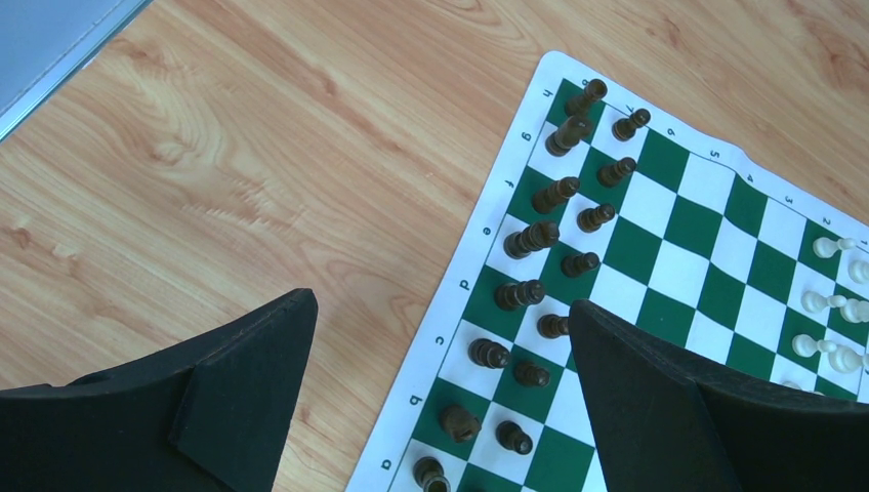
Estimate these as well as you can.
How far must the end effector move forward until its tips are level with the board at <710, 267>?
11.3 cm
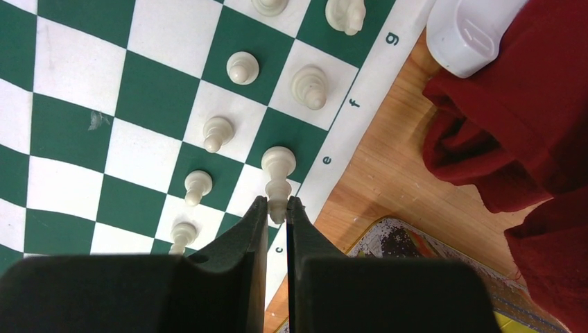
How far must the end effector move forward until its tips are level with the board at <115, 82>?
4.7 cm
